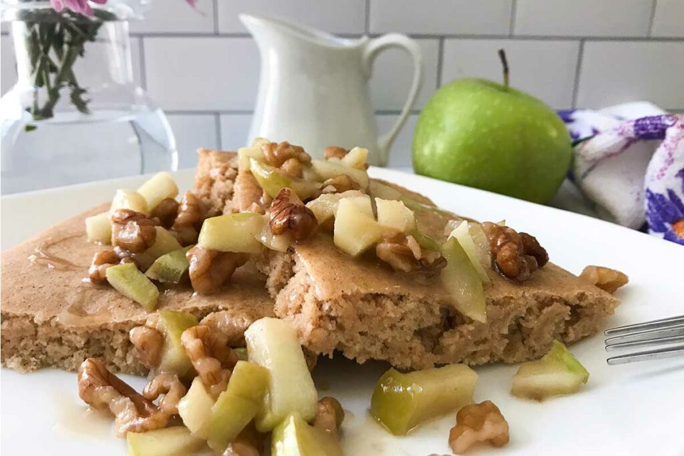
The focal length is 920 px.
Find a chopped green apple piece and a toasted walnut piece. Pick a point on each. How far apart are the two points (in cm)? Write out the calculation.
Chopped green apple piece: at (282, 372), depth ~ 28.0 cm
Toasted walnut piece: at (117, 399), depth ~ 28.7 cm
Offset in the image plane ~ 5.3 cm
Depth offset = 28.7 - 28.0 = 0.7 cm
Distance = sqrt(offset in the image plane**2 + depth offset**2) = sqrt(5.3**2 + 0.7**2) = 5.3 cm
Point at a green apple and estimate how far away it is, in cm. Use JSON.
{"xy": [492, 139], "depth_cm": 42.1}
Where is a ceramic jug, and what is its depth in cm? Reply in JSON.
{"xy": [322, 88], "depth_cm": 44.0}
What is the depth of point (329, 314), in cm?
28.9
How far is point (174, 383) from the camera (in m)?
0.290
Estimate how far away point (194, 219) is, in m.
0.350
